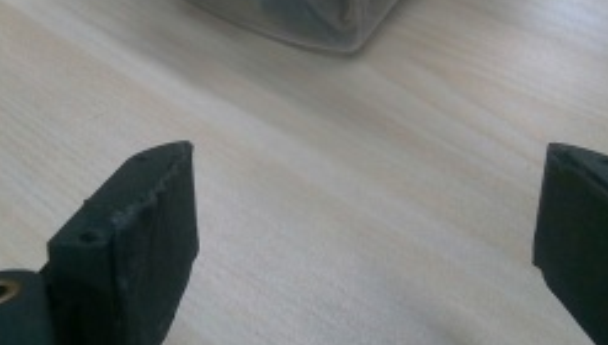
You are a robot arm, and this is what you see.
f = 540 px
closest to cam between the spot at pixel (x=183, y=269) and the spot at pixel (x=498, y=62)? The spot at pixel (x=183, y=269), I think.
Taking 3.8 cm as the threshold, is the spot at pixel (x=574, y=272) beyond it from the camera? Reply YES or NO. YES
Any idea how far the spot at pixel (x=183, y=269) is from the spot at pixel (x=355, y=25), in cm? roughly 10.5 cm
